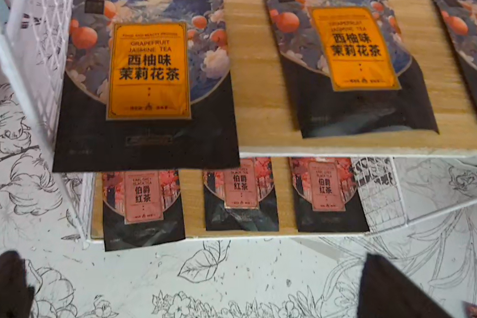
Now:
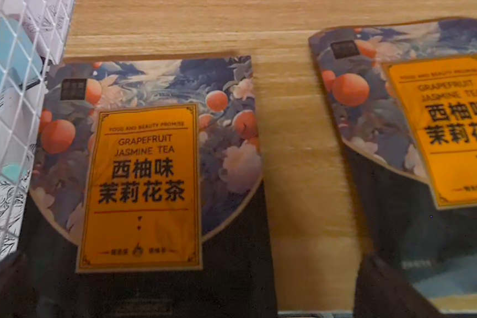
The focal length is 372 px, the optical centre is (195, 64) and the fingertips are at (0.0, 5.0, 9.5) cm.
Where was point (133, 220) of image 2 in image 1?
[145, 90]
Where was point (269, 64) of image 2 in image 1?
[234, 3]
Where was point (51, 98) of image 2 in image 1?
[77, 11]
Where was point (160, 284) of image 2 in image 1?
[164, 127]
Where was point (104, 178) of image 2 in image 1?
[122, 64]
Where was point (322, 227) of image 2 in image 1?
[266, 103]
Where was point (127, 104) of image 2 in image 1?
[135, 20]
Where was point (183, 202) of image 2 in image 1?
[178, 81]
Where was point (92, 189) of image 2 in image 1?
[114, 71]
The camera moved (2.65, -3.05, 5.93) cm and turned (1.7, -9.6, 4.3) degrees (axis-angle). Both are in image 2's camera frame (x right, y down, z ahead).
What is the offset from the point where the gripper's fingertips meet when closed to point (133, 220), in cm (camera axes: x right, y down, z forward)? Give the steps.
Match in image 1: (145, 90)
Lens distortion: small
Without the rotation = (145, 90) rotated by (-1.7, 9.6, -4.3) degrees = (210, 102)
Shift in y = 102 - 220 = -118 px
Pixels from centre = 102 - 64 = 38 px
Depth = (focal length * move down - pixels from centre * move ahead) / shift = (372 * (-3.05) - 38 * 5.93) / (-118) = (-1134.6 - 225.34) / (-118) = -1359.94 / (-118) = 11.5 cm
Right of the camera ~ -1.9 cm
Down from the camera ~ 4.5 cm
From the fingertips = (right, down, depth) - fingertips = (-1.9, 4.5, 11.5) - (0.0, 5.0, 9.5) = (-1.9, -0.5, 2.0) cm
Between the fingers? no
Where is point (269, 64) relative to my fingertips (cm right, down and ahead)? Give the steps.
Match in image 1: (234, 3)
Lens distortion: small, but non-square pixels can throw off triangulation
Depth ~ 15.4 cm
Right of the camera = (x - centre x) * depth / focal length = (269 - 195) * 15.4 / 372 = 3.1 cm
Down from the camera = (y - centre y) * depth / focal length = (64 - 64) * 15.4 / 372 = 0.0 cm
From the fingertips = (right, down, depth) - fingertips = (3.1, 0.0, 15.4) - (0.0, 5.0, 9.5) = (3.1, -5.0, 5.9) cm
Between the fingers? no
